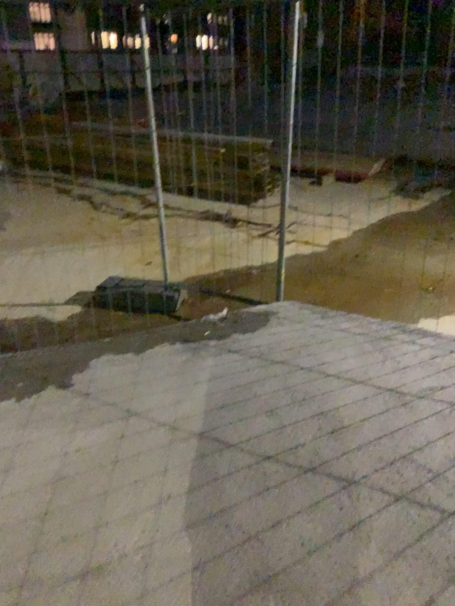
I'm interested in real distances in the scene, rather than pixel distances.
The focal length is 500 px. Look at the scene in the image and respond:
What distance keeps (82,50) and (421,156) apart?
1.75 metres

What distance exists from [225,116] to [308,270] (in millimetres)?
1725

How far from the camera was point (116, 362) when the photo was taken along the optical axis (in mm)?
2682

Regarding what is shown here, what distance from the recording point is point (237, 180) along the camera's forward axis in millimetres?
3061

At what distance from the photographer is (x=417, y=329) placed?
2768 millimetres

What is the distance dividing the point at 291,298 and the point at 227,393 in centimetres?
174

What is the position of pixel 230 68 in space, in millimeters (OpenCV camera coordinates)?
(19, -1307, 2889)

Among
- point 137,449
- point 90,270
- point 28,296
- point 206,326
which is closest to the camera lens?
point 137,449

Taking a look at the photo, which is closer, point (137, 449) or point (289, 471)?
point (289, 471)

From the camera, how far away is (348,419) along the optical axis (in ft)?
6.93

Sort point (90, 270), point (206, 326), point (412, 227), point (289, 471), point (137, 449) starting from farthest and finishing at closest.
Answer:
point (90, 270)
point (206, 326)
point (412, 227)
point (137, 449)
point (289, 471)

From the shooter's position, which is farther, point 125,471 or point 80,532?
point 125,471

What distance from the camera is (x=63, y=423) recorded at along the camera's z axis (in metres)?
2.24

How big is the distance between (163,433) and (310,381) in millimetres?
736

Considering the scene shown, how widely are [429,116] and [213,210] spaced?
1.34 m

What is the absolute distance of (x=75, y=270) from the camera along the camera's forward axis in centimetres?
428

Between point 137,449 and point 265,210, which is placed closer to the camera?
point 137,449

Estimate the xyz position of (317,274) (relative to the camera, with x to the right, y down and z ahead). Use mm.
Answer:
(766, -183, 4238)

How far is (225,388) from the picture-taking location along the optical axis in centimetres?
239

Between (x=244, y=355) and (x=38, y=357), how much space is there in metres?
1.15

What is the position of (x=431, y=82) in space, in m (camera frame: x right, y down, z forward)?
(0.97, -1.02, 2.39)

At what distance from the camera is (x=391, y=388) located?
229cm

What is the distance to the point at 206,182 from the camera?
10.5ft
